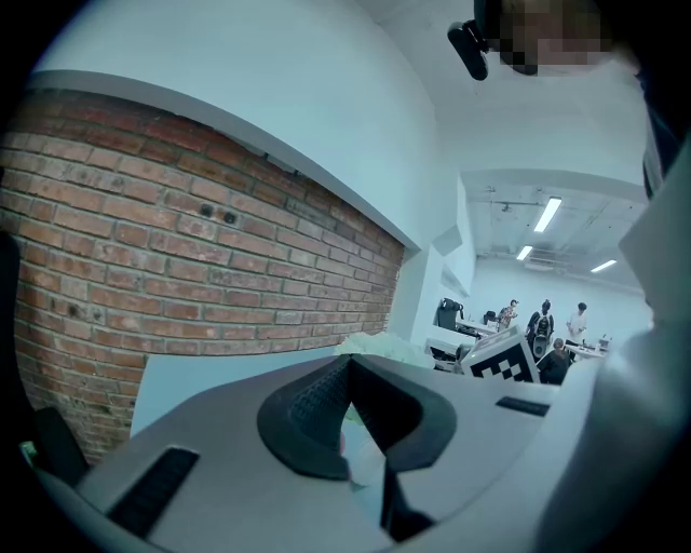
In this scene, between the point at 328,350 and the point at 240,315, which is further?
the point at 328,350

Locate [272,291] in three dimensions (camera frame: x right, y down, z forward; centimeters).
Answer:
(-26.6, 6.2, 54.1)

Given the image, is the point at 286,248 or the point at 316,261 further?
the point at 316,261

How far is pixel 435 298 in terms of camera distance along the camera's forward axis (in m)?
1.277

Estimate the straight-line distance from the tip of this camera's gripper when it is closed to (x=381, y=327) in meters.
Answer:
1.068

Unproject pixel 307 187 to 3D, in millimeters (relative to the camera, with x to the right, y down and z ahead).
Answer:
(-158, -330, 574)

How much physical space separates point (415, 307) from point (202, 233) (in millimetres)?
1156

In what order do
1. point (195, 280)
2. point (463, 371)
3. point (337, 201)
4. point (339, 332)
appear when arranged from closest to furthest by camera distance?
point (463, 371) → point (195, 280) → point (337, 201) → point (339, 332)

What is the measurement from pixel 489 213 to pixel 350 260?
11.855ft

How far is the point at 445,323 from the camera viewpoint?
2.192 m

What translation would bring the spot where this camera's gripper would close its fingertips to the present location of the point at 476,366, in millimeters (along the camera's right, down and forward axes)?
(106, 30, 1)

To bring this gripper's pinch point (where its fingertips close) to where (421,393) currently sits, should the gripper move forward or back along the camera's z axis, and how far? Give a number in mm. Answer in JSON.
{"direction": "back", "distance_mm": 54}

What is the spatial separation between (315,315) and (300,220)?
1.307ft

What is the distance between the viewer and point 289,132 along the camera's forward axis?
358 millimetres

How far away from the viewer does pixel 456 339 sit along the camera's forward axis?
53.87 inches

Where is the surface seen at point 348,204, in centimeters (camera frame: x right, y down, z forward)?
(-0.1, -32.3, 73.2)

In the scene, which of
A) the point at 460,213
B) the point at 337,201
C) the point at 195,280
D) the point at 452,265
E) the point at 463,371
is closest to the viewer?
the point at 463,371

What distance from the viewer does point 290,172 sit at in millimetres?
516

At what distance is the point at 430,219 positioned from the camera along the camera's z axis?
1065 millimetres

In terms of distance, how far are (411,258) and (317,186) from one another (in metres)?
0.821

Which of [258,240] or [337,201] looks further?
[337,201]

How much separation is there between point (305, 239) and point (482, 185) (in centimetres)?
154.4

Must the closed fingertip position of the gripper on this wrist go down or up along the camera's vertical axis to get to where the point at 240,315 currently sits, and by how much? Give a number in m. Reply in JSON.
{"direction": "down", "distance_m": 0.086}

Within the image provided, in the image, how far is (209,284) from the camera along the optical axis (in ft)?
1.295

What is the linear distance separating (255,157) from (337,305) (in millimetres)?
684

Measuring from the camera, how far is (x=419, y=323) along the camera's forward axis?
1098 mm

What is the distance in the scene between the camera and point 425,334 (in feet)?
4.105
